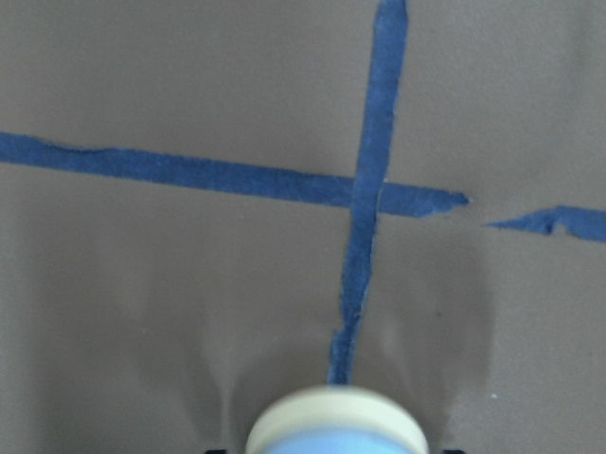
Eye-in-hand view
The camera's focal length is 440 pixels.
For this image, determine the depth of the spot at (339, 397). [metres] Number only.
0.138

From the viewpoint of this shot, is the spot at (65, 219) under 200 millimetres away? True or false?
True.

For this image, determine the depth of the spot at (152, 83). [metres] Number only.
0.140

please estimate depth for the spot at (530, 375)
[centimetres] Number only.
15.0

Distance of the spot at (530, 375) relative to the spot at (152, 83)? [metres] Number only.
0.158

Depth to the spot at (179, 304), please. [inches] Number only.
6.0

